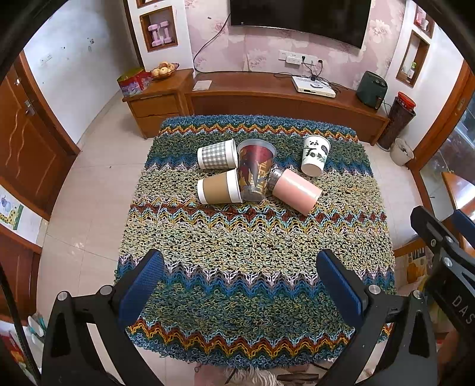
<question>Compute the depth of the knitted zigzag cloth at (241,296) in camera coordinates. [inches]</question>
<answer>12</answer>
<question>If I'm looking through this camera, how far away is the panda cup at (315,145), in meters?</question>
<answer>0.39</answer>
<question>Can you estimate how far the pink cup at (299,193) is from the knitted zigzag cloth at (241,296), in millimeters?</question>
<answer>225</answer>
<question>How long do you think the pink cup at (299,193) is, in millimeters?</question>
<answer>107</answer>
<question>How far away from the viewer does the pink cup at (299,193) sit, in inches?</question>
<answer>13</answer>
